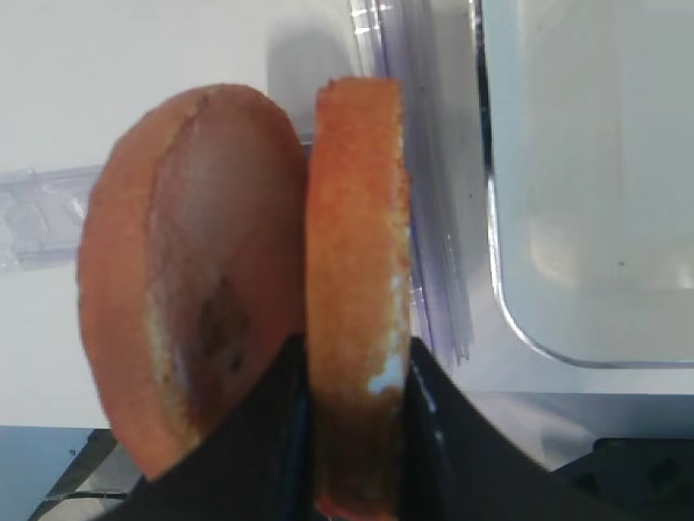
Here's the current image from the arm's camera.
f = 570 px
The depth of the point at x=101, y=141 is 0.20 meters.
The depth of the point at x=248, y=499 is 0.07 meters.
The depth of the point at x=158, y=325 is 0.10 meters.
